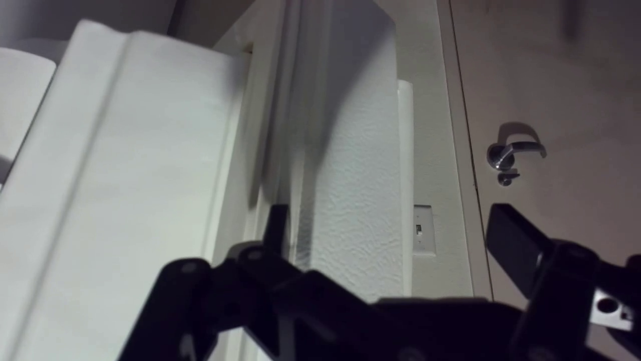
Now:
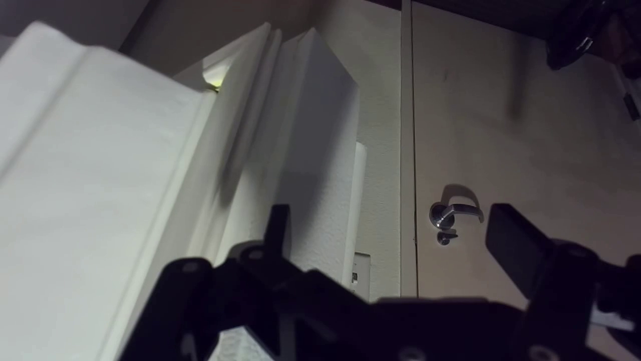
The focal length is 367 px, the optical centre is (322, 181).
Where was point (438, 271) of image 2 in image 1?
hidden
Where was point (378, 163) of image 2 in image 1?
[427, 113]
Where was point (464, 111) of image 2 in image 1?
[513, 42]
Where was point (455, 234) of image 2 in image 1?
[517, 174]
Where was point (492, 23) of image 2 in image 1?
out of view
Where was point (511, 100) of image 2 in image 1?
[565, 20]
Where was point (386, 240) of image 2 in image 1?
[445, 189]
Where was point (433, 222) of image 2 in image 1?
[492, 165]
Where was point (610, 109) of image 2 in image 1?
out of view
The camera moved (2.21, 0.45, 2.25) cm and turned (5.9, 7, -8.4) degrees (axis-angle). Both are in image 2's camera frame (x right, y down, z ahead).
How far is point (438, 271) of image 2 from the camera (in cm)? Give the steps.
Match in image 1: hidden, so can't triangulate
Depth ~ 92.6 cm
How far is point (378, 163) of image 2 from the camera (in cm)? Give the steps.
Match in image 1: (427, 113)
Lens distortion: small
Corrected for the turn = (427, 113) rotated by (-5.9, -7, 8.4) degrees = (385, 165)
Parallax in x = 385 - 378 = 7 px, too small to triangulate
Depth ~ 103.9 cm
